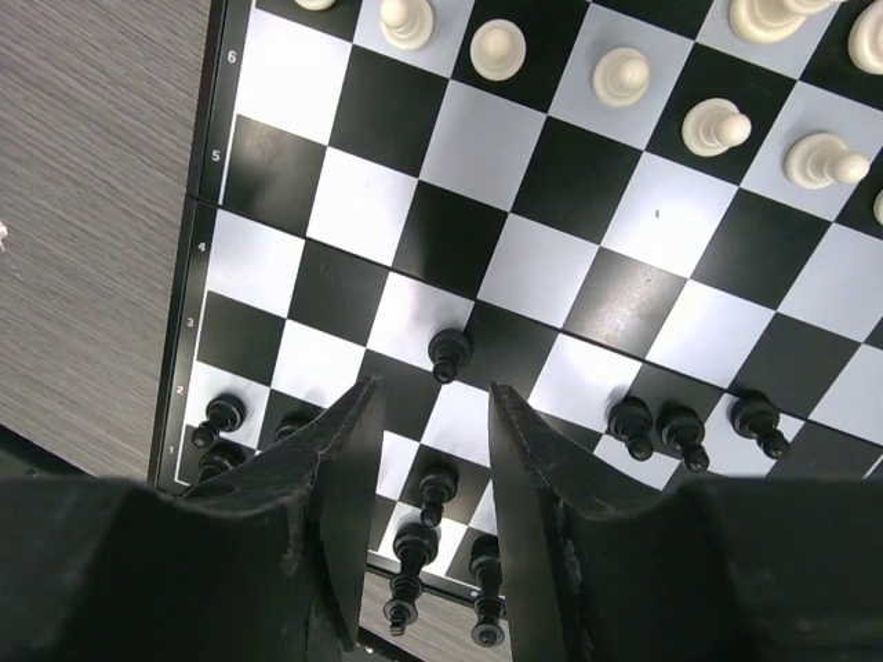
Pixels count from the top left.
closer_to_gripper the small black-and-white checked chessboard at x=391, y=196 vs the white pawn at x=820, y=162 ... small black-and-white checked chessboard
